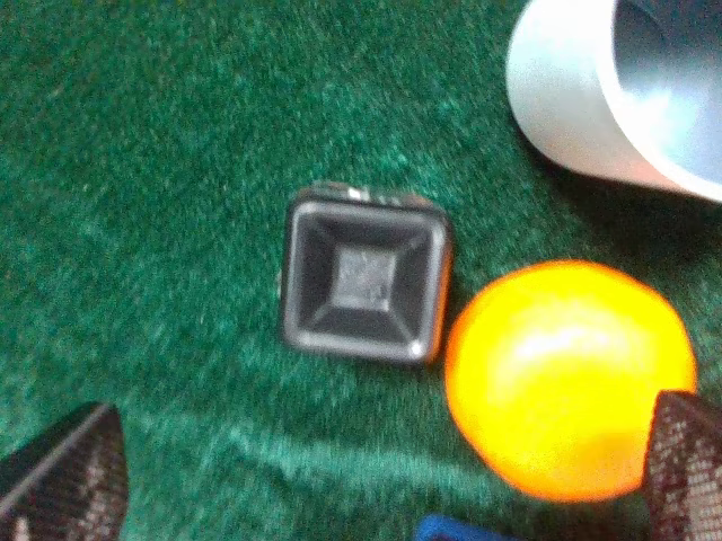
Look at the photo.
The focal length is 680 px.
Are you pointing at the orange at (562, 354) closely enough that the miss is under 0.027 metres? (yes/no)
no
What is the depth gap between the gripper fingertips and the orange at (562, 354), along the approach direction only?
~67 millimetres
